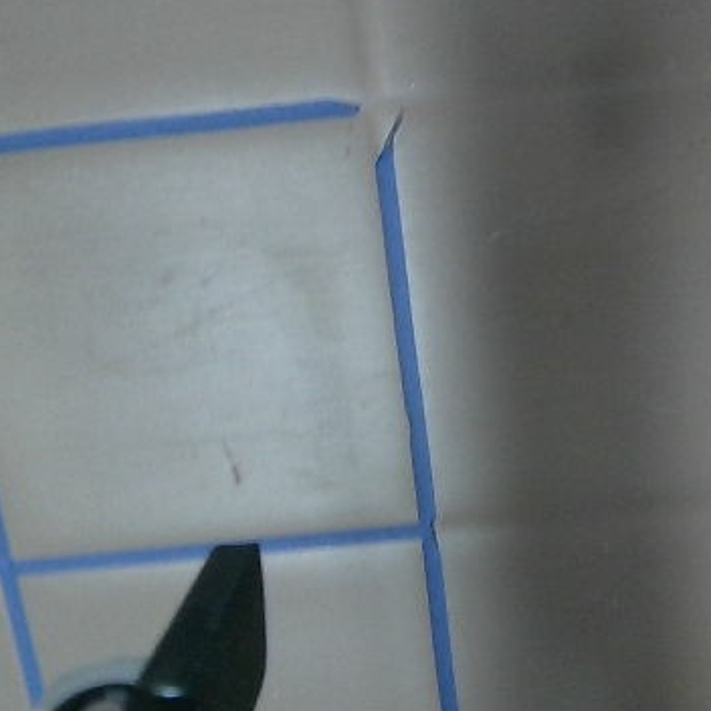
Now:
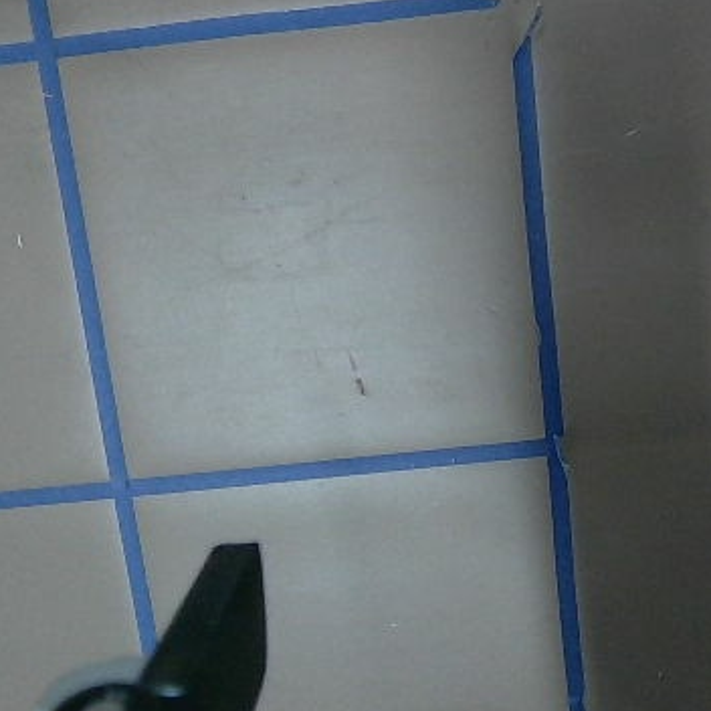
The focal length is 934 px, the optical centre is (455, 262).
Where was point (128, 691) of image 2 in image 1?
on the gripper
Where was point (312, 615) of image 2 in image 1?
hidden
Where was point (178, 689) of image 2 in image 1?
on the gripper
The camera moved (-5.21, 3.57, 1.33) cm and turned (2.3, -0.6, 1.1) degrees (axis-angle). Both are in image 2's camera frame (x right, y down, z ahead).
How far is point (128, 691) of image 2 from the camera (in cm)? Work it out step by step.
Match in image 1: it moves with the camera, so can't triangulate
Estimated depth: about 10.9 cm
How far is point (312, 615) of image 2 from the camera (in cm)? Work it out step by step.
Match in image 1: hidden, so can't triangulate
Estimated depth: about 54.2 cm
